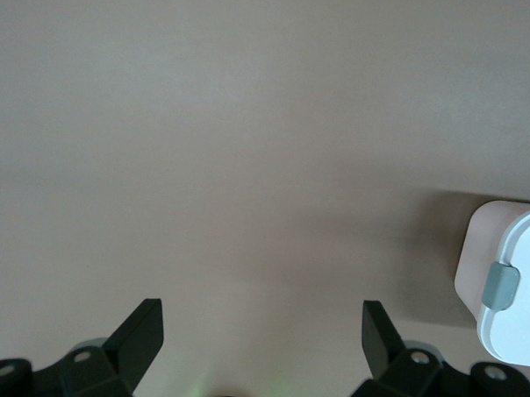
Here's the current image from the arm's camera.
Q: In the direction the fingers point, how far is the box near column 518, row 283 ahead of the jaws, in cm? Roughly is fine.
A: ~28 cm.
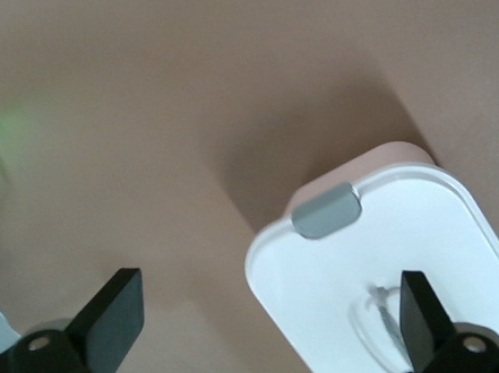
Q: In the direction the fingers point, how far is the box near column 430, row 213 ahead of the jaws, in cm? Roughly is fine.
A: ~22 cm.
